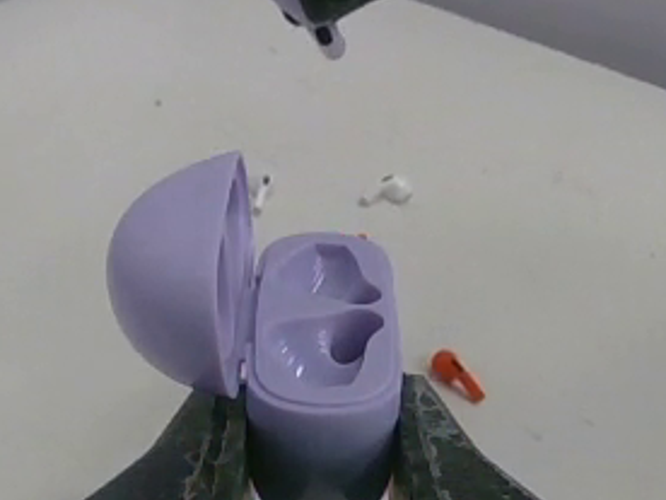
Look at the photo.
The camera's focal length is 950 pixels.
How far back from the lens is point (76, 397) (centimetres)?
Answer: 43.2 centimetres.
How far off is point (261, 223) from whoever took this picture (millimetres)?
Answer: 551 millimetres.
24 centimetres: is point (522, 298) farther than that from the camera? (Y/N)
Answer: Y.
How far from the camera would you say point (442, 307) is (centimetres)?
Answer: 51.1 centimetres.
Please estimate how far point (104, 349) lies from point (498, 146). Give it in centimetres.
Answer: 31.8 centimetres.
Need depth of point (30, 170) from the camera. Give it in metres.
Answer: 0.569 metres.
